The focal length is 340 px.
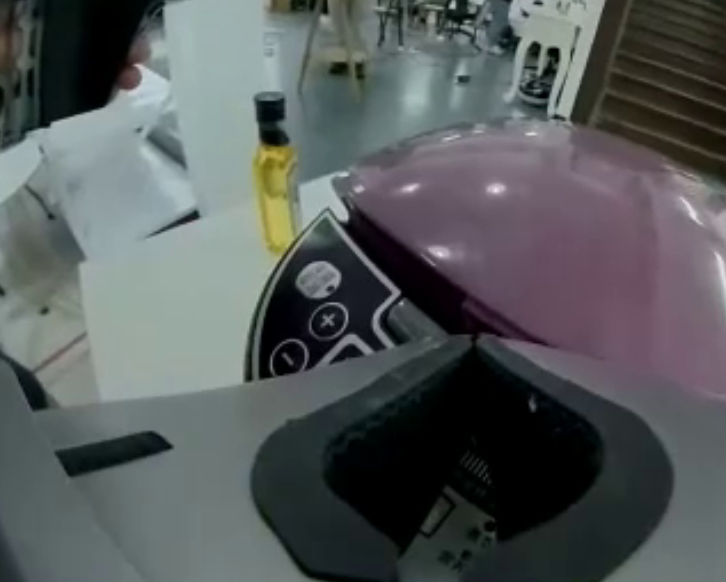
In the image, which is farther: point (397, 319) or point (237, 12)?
point (237, 12)

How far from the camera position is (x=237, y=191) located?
135.2 cm

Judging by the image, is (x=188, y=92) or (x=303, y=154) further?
(x=303, y=154)

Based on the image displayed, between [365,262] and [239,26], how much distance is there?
1.15 metres

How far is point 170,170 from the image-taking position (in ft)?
5.69

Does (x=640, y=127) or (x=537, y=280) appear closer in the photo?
(x=537, y=280)

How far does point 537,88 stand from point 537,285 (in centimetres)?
297.2

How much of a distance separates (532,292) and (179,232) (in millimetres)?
515

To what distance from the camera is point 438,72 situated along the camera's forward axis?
2.80m

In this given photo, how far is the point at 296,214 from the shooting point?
441mm

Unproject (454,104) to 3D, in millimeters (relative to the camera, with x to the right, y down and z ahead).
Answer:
(629, -1361, 2235)

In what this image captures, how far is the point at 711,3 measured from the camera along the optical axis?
57.57 inches

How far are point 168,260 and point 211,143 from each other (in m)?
0.87

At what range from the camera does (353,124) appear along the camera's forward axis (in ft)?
6.67

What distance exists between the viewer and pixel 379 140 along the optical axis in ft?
6.21

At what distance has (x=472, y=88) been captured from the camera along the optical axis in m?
2.49

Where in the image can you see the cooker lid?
(587, 239)

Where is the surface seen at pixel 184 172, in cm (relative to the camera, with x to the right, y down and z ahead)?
(-93.1, -53.1, 170.6)
